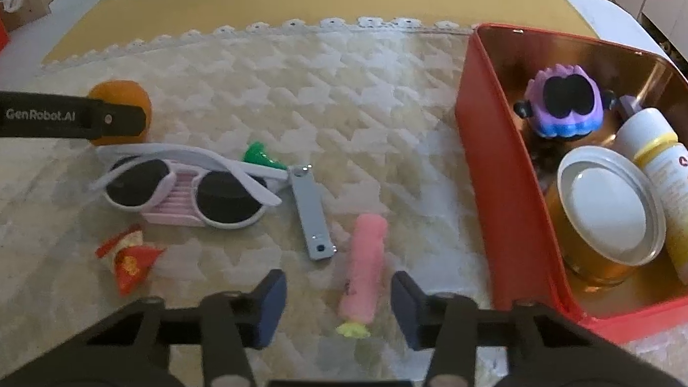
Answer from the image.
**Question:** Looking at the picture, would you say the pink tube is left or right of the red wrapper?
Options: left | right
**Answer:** right

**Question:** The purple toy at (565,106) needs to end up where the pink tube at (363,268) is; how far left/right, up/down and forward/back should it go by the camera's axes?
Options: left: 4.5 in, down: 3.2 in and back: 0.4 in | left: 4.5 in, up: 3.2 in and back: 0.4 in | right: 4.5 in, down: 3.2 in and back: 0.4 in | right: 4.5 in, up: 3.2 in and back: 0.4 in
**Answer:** left: 4.5 in, down: 3.2 in and back: 0.4 in

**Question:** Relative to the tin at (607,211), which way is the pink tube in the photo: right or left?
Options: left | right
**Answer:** left

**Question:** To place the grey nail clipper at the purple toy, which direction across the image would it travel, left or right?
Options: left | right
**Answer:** right

